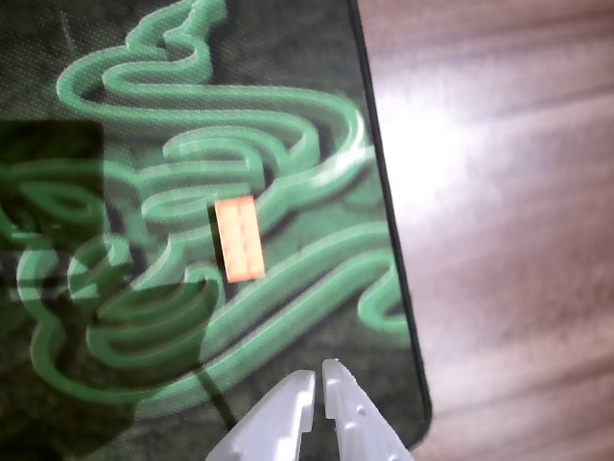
Distance (the spot at pixel <22, 414>, the lego block at <241, 239>):
5.4in
Distance (the spot at pixel <424, 376>, the spot at pixel <502, 168>):
4.5in
Distance (the spot at pixel <534, 73>, the spot at pixel <259, 108>):
5.4in
Distance (the spot at pixel <144, 206>, the spot at pixel <247, 220>):
1.8in
